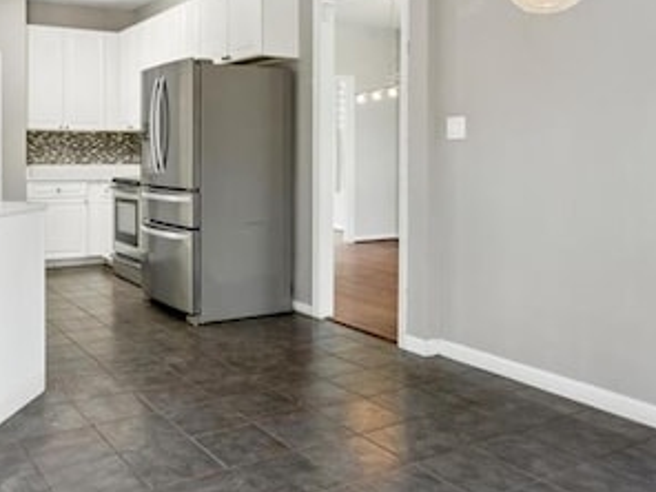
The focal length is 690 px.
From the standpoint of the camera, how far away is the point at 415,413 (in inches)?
126

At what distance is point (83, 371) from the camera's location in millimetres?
3547

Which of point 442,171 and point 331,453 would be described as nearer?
point 331,453

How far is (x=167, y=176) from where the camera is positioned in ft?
15.5

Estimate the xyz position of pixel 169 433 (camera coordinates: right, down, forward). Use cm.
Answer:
(-66, 75, 286)

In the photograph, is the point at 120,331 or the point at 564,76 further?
the point at 120,331

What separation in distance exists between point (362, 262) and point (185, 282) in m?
2.93

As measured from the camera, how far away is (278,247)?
495cm

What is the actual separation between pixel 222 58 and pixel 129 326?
2111 mm

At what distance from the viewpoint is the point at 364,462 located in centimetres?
270

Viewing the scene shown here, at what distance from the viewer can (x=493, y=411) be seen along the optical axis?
10.8 feet

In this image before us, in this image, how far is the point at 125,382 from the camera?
342cm

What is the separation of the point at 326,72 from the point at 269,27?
51 cm

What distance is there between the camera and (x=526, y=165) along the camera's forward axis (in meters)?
3.57

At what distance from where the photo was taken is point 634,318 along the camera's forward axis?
323 centimetres

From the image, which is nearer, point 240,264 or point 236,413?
point 236,413

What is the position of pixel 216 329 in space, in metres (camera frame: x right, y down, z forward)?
(-0.74, 0.53, 4.53)

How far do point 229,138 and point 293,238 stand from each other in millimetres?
887

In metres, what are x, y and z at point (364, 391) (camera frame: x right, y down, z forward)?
(0.15, 0.67, 3.46)

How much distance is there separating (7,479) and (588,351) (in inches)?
98.9

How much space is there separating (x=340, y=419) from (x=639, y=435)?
46.6 inches

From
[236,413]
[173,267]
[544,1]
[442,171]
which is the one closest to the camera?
[544,1]

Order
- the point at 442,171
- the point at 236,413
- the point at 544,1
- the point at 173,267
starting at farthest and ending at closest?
the point at 173,267, the point at 442,171, the point at 236,413, the point at 544,1
